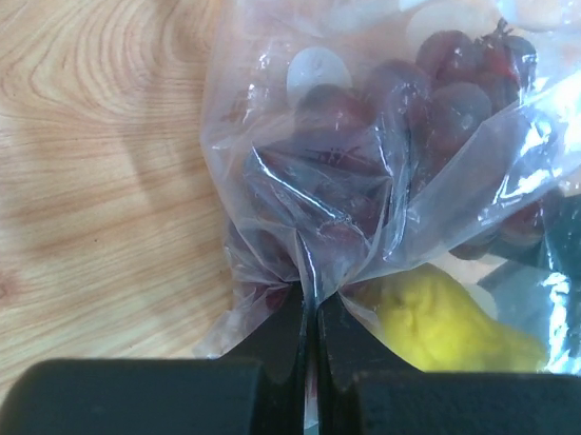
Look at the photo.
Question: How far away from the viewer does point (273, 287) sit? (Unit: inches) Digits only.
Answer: 5.3

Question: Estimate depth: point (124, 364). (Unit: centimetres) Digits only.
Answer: 3.3

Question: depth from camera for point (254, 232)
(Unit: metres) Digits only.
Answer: 0.140

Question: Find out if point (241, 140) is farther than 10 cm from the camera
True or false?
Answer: true

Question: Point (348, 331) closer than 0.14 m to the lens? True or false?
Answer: true

